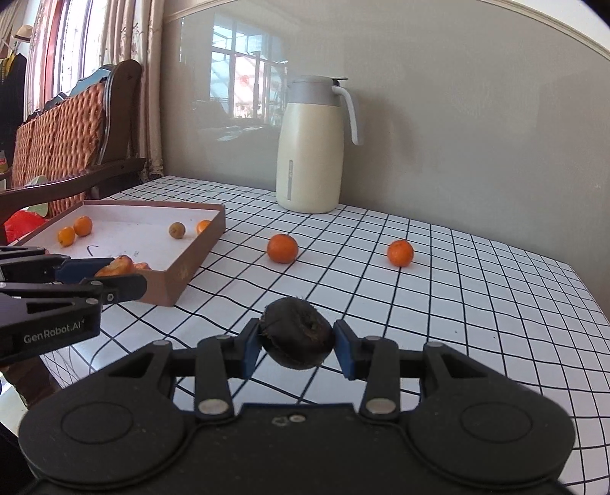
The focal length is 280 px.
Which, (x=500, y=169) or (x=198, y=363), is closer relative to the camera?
(x=198, y=363)

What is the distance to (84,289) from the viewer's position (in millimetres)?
124

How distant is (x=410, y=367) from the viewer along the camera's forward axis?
87 millimetres

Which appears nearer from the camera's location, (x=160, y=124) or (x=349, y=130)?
(x=349, y=130)

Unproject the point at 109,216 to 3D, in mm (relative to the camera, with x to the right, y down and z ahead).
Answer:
(-369, -85, 467)

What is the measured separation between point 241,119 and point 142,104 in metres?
0.370

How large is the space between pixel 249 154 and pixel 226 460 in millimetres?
745

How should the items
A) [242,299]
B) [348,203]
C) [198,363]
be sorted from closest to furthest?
[198,363] → [242,299] → [348,203]

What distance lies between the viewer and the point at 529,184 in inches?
17.71

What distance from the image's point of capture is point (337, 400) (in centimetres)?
20.5

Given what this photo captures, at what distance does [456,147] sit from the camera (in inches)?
19.60

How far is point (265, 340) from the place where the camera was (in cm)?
12.8

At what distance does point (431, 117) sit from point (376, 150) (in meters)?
0.147

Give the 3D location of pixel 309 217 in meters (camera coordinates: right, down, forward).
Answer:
(0.022, -0.080, 0.543)

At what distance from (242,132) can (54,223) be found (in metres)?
0.509

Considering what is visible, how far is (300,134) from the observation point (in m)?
0.492

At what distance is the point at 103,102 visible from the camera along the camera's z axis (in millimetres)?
622
